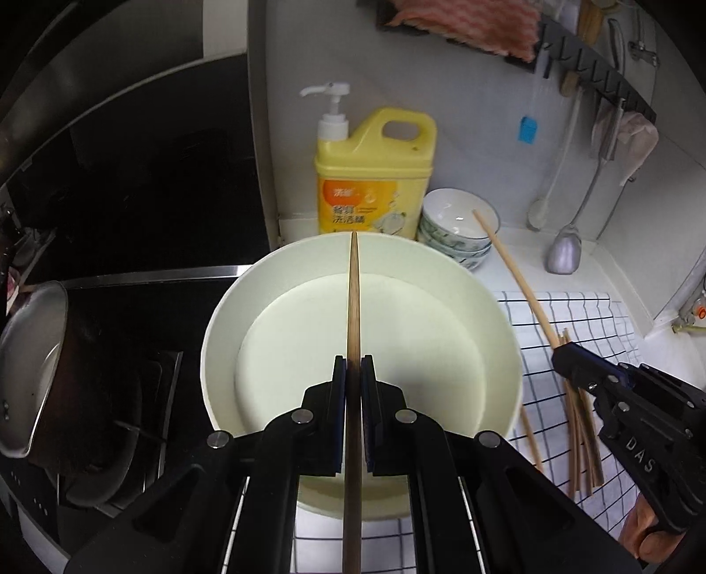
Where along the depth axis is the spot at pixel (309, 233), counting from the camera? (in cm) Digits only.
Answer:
41.7
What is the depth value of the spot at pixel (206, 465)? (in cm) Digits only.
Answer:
5.1
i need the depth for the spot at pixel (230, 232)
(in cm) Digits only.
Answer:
32.9
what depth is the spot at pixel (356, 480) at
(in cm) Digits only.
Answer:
9.4
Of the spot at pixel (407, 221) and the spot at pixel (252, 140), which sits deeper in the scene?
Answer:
spot at pixel (407, 221)
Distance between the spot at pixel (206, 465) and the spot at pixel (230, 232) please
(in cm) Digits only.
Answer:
33.1
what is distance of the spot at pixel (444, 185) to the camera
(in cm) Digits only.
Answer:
38.7
